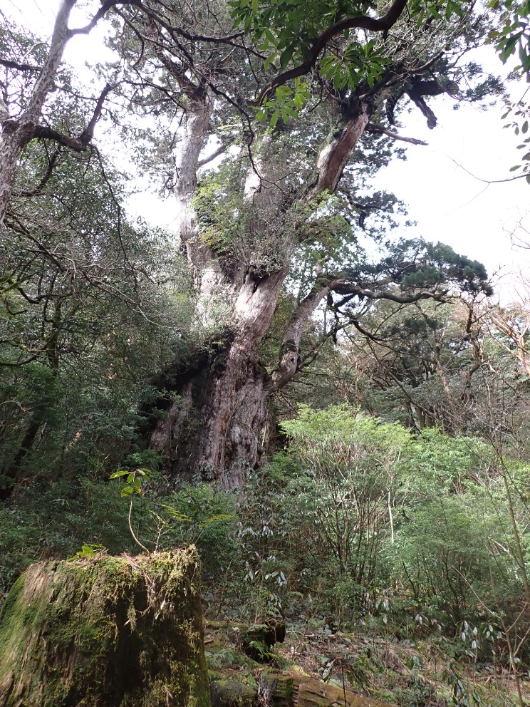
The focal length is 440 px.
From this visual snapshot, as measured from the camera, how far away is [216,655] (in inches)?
124

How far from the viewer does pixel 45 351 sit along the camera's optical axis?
6.41 metres

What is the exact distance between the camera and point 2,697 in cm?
144

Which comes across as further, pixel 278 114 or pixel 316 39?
pixel 278 114

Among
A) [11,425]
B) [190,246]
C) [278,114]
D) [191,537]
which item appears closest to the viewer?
[278,114]

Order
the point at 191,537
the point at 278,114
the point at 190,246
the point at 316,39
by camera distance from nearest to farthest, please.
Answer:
the point at 316,39 < the point at 278,114 < the point at 191,537 < the point at 190,246

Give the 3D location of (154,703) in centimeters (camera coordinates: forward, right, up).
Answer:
(163, -40, -129)

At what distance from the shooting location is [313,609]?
5.27m

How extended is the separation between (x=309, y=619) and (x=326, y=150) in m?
10.4

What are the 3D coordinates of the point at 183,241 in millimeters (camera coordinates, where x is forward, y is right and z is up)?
(10564, -1935, 2664)

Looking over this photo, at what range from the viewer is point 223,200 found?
1000 cm

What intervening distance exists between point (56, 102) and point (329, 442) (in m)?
6.28

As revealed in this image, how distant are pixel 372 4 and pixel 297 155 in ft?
34.7

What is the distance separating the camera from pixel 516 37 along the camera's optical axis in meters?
2.24

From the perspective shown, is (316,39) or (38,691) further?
(316,39)

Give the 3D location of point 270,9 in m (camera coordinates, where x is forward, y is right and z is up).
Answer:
(2.05, 0.03, 1.58)

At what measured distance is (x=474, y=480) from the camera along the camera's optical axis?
9.37m

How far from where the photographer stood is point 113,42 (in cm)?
914

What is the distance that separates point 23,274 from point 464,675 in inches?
272

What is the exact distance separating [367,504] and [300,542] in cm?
114

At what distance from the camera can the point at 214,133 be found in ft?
40.0

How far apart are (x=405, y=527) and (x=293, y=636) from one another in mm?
2958

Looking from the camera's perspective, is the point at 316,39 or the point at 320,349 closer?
the point at 316,39
